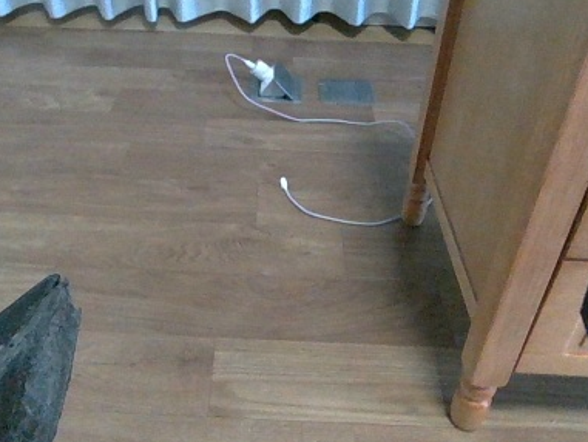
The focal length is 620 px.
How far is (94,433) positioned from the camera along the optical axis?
2.244ft

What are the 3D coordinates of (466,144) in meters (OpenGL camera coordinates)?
(0.198, 0.089, -0.714)

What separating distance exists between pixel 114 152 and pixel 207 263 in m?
0.35

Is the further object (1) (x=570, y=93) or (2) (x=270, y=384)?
(2) (x=270, y=384)

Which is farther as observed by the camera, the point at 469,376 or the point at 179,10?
the point at 179,10

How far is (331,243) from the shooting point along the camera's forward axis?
0.97 meters

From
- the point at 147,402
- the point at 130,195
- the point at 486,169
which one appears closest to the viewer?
the point at 486,169

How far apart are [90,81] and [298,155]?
540 mm

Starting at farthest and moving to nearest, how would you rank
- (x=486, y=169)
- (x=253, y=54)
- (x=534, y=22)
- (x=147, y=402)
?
(x=253, y=54)
(x=147, y=402)
(x=486, y=169)
(x=534, y=22)

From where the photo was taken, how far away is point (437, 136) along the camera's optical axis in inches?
34.45

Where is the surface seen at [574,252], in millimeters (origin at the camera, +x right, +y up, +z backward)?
(234, -26, -528)

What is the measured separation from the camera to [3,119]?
1.20m

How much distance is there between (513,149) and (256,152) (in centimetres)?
66.7

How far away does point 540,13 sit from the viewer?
0.49 metres

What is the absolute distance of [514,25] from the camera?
21.78 inches

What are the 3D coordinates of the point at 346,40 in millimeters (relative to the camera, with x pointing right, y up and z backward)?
(141, 485, -1639)

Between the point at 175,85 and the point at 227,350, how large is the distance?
0.77 metres

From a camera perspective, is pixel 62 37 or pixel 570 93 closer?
pixel 570 93

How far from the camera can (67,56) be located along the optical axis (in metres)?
1.45

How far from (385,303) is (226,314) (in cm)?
22.2

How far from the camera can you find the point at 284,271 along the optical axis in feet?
3.01

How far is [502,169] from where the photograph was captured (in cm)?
58.4

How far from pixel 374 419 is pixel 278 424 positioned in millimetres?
110
